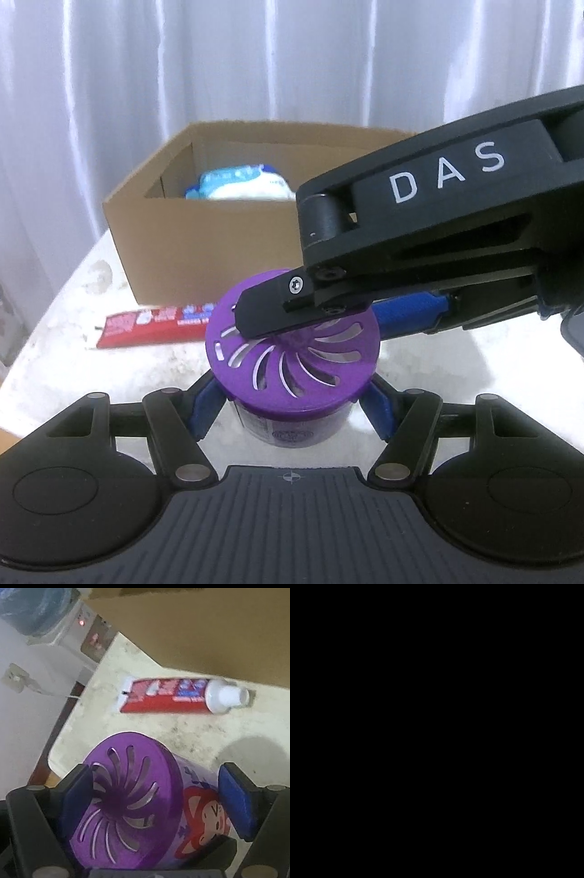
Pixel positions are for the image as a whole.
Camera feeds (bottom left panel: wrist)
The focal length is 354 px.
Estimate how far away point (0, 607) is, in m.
1.02
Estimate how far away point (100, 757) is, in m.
0.14
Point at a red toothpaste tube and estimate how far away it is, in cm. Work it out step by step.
Pixel: (183, 695)
Edges: (184, 677), (184, 714)
Span in pixels = 714 - 677 = 37 px
True span: about 3.2 cm
Depth = focal length * true span / span in pixels = 354 * 3.2 / 37 = 30.6 cm
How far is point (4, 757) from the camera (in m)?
1.27
